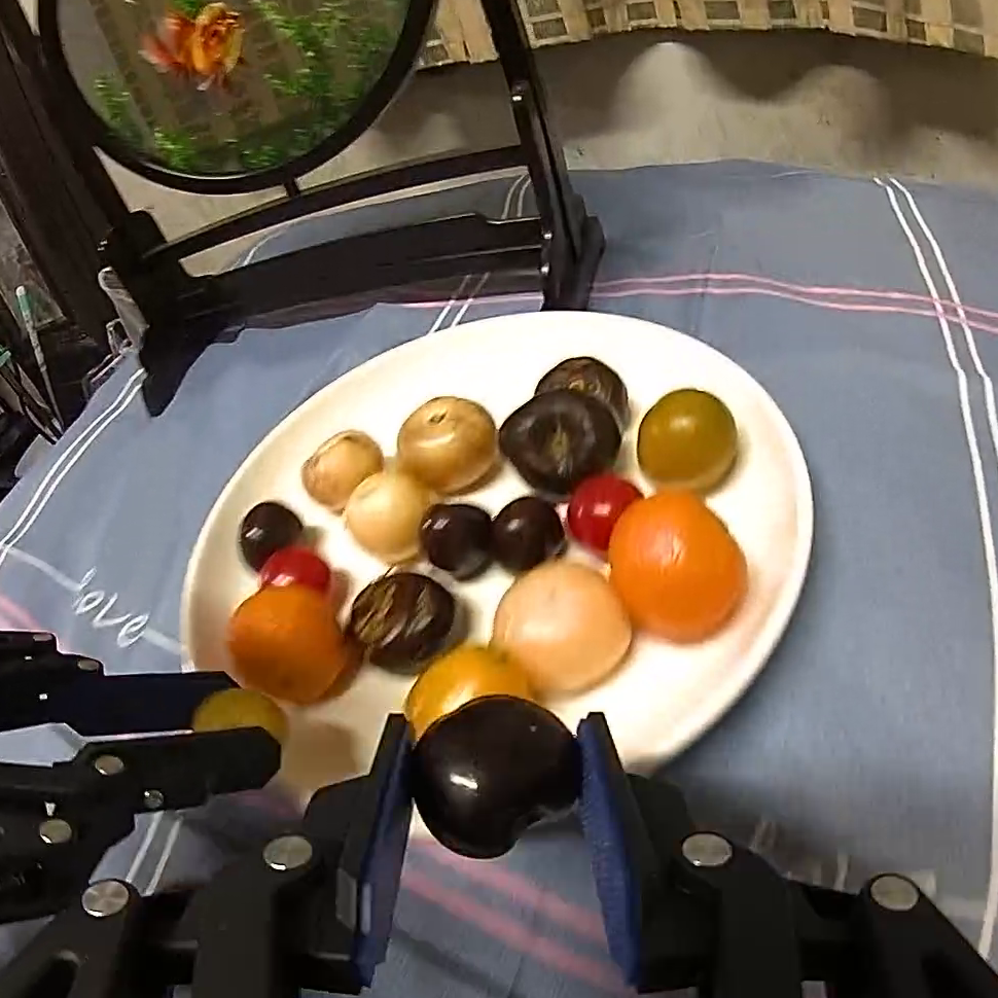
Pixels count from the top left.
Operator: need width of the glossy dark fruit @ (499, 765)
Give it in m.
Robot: 0.032 m
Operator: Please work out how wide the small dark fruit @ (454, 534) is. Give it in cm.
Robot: 2.6 cm
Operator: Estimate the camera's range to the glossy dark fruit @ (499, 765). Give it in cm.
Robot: 11.0 cm
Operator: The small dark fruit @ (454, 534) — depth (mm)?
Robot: 232 mm
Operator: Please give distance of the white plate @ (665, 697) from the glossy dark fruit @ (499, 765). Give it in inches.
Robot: 3.8 in
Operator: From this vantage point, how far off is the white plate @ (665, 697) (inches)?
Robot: 7.5 in
